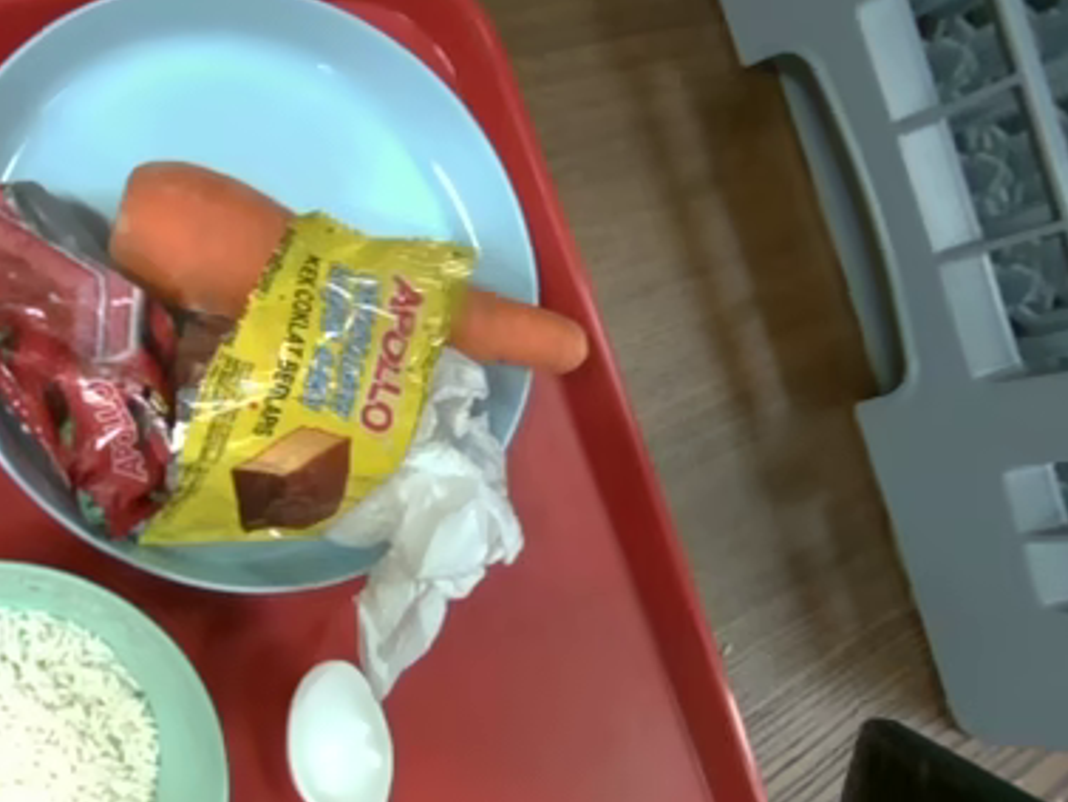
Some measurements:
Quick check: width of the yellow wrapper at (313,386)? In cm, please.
5.1 centimeters
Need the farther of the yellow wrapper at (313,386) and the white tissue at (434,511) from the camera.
The white tissue
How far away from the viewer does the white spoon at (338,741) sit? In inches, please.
11.0 inches
